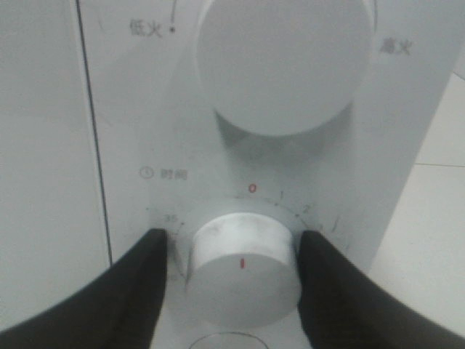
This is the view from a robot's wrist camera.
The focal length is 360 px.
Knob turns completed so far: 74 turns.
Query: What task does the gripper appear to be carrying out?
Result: Turning the lower knob
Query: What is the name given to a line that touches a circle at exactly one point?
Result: A line that touches a circle at exactly one point is called a tangent.
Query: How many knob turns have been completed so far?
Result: 74 turns
Query: the 3d offset from hand to the larger power knob seen at (283,59) in hand frame
Use m.
Result: 0.010 meters right, 0.065 meters up and 0.024 meters back
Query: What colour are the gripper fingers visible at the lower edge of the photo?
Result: Black or dark grey
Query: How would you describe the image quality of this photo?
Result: The image is somewhat soft and low in resolution, with muted colours.
